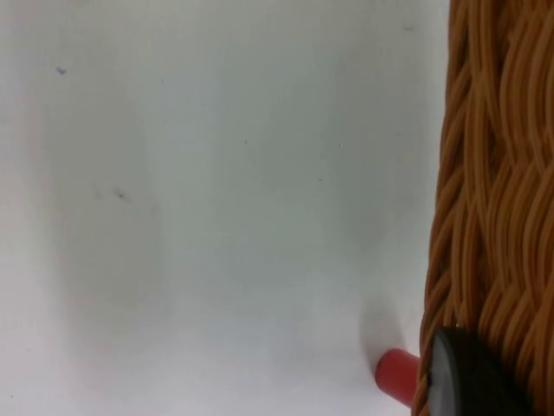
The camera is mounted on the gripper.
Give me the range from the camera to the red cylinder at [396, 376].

About 312 millimetres from the camera.

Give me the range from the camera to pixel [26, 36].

About 226 millimetres from the camera.

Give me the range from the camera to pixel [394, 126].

About 316 millimetres from the camera.

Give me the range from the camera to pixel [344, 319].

About 311 millimetres from the camera.

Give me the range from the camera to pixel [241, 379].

About 284 millimetres from the camera.

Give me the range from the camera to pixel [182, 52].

About 256 millimetres from the camera.

